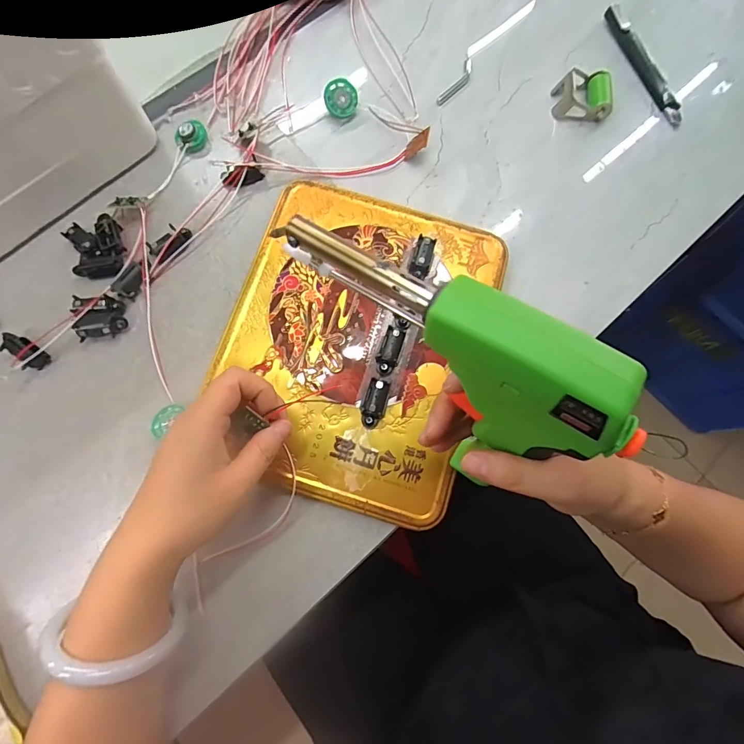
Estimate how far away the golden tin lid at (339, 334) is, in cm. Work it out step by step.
Endpoints: (400, 206), (313, 499)
Physical span: about 23.5 cm
Span in the image = sqrt((400 - 313)^2 + (499 - 206)^2) = 306 px
Focal length: about 400 px
Distance = focal length * physical span / span in the image = 400 * 23.5 / 306 = 30.7 cm
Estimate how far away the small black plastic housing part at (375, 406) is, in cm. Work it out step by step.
Endpoints: (381, 379), (367, 428)
Physical span: about 3.6 cm
Span in the image = sqrt((381 - 367)^2 + (428 - 379)^2) = 51 px
Distance = focal length * physical span / span in the image = 400 * 3.6 / 51 = 28.2 cm
